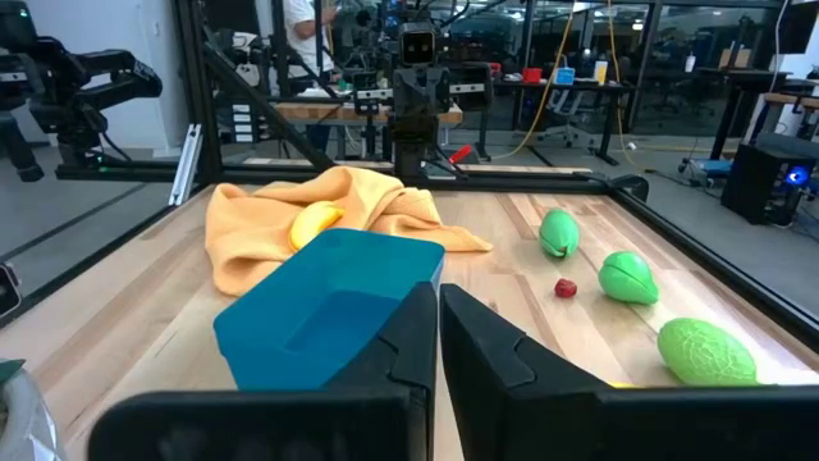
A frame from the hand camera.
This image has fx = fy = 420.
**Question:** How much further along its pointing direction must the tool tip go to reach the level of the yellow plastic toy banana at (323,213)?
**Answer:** Roughly 0.405 m.

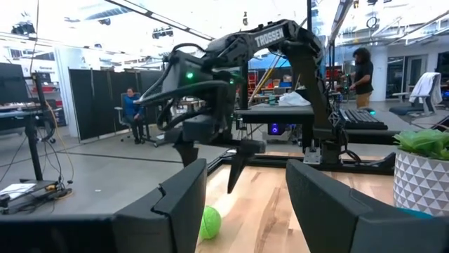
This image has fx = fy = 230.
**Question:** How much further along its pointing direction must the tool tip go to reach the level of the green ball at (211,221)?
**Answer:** Roughly 0.236 m.

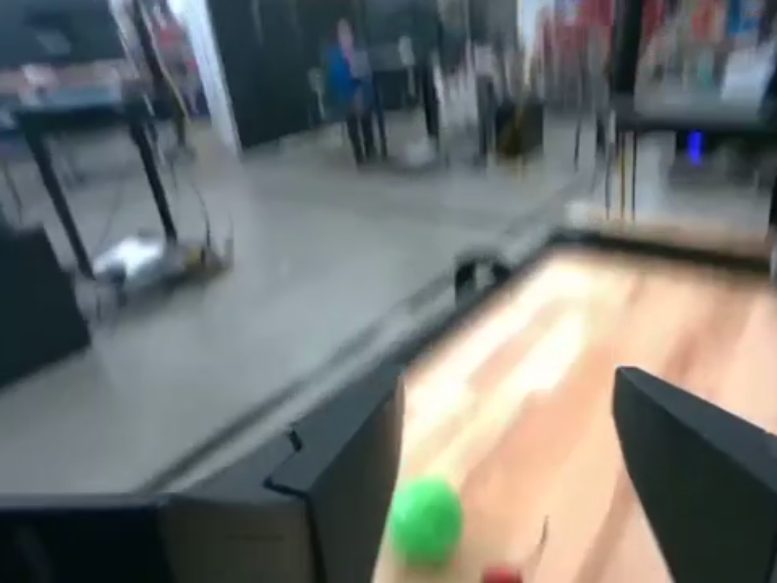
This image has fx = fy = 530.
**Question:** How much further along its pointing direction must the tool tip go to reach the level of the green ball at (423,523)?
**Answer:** Roughly 0.150 m.

